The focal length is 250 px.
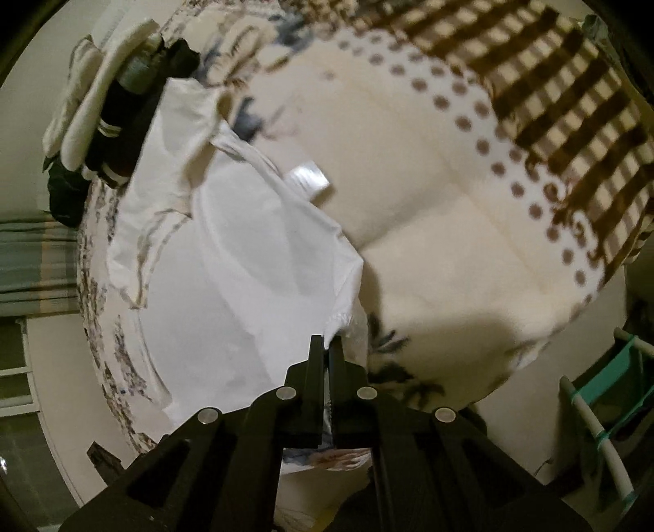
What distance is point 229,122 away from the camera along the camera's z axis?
22.6 centimetres

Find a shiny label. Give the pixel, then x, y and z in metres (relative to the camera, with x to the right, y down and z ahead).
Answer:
[307,178], at (-0.014, -0.077, 0.187)

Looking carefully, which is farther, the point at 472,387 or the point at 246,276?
the point at 246,276

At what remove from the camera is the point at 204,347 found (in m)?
0.273

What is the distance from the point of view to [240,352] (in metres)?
0.245

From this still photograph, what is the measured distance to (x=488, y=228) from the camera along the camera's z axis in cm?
14.5

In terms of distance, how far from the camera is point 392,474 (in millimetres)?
43

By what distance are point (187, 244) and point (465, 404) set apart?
33.0 cm

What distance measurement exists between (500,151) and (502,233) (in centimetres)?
5.9

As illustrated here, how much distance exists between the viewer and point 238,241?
22.3cm

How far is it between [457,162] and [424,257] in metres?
0.074

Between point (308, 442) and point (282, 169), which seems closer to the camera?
point (308, 442)

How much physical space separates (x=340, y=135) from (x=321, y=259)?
0.104 meters

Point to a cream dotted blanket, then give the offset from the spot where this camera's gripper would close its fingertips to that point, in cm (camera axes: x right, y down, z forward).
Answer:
[429, 205], offset (7.3, -8.6, 3.1)

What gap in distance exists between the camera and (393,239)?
176 mm

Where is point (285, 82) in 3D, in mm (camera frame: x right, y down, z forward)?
(-41, -202, 201)

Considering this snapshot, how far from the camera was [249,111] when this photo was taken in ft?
0.711

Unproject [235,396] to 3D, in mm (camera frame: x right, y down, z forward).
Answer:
(-106, 143, 259)

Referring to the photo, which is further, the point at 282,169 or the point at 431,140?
the point at 282,169
